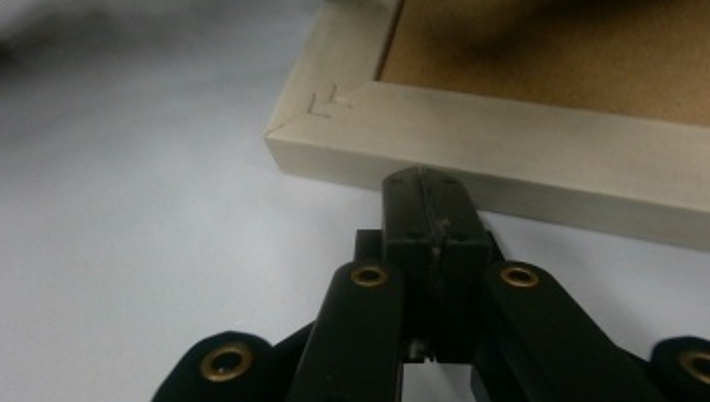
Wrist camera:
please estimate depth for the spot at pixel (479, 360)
3.1 inches
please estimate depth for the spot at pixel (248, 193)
5.1 inches
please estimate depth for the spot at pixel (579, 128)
4.7 inches
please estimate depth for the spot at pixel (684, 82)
5.2 inches
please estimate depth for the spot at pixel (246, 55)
6.2 inches
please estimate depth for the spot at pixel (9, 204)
5.5 inches
